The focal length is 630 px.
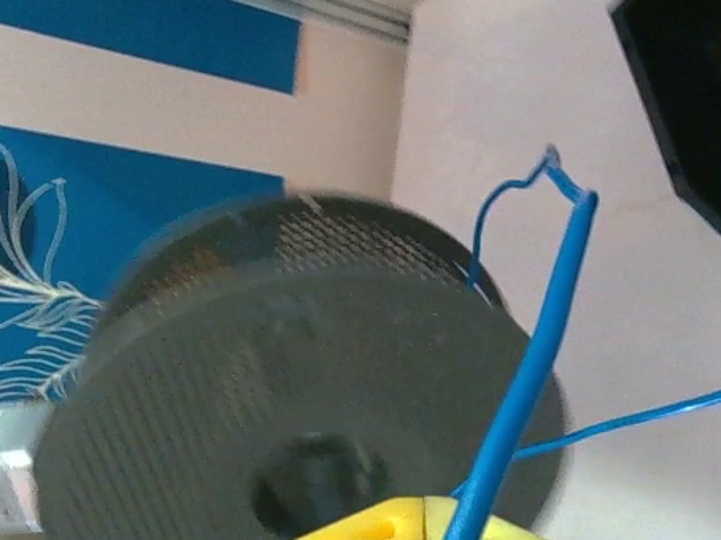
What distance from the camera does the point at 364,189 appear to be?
0.890 metres

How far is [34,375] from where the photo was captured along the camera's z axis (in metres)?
0.743

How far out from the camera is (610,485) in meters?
0.430

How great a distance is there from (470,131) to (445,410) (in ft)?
1.624

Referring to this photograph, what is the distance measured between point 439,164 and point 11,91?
1.572 ft

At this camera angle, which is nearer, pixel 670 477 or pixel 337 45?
pixel 670 477

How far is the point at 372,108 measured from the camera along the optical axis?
2.925 ft

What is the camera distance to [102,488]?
8.43 inches

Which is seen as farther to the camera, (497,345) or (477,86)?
(477,86)

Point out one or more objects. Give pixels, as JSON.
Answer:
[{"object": "blue cable", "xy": [524, 386]}]

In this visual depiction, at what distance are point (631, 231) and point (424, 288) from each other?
0.301 metres

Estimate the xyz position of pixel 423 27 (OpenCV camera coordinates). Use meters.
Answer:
(0.081, -0.308, 0.807)

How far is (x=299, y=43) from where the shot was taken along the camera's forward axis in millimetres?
850

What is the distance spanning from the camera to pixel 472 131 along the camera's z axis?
26.22 inches

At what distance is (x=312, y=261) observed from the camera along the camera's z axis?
0.199 metres

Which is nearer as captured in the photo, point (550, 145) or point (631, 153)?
point (631, 153)

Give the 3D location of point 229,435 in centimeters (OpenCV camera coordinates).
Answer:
(-4.5, 5.7, 21.6)

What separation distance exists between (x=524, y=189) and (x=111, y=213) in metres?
0.487
